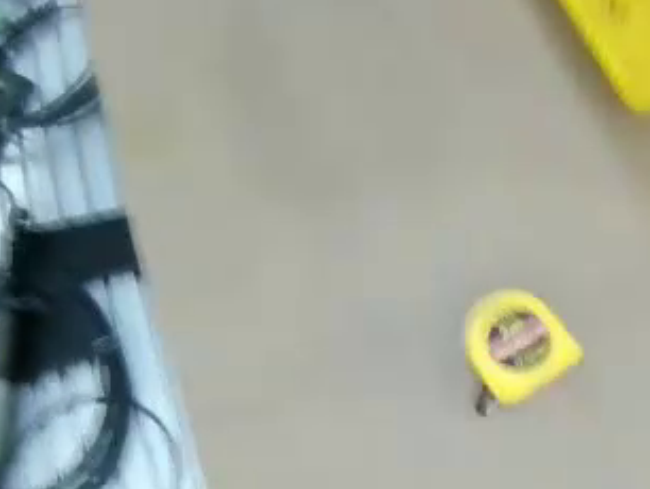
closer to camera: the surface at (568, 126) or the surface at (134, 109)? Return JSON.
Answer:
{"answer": "surface at (568, 126)"}
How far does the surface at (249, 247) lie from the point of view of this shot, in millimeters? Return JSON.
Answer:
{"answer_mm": 515}
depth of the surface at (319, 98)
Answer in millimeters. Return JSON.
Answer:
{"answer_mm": 545}
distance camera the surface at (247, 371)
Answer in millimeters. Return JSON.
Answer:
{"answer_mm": 483}
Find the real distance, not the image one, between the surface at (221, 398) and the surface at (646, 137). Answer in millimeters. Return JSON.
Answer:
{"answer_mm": 323}
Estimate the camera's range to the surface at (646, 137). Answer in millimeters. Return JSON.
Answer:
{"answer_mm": 475}
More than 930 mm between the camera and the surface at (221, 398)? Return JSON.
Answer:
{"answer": false}
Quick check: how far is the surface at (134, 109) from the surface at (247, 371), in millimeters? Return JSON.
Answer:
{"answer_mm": 231}
